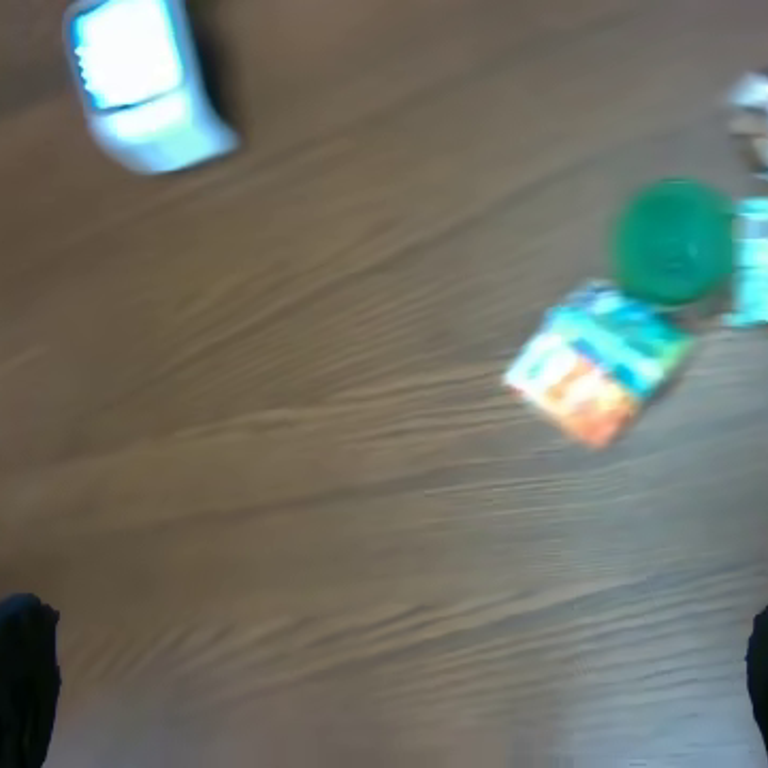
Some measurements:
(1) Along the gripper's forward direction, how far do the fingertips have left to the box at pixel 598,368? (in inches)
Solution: Estimated 12.7 in.
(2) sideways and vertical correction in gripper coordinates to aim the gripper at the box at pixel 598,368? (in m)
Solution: You'd move 0.109 m to the right and 0.100 m down.
